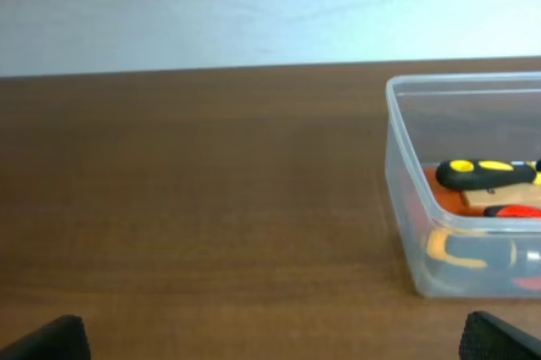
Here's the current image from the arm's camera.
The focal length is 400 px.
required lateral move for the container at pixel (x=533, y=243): Right
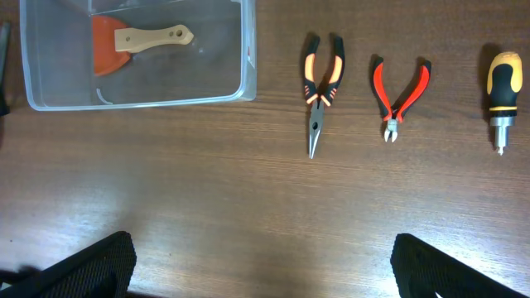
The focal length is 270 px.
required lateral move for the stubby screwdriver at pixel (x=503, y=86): Right
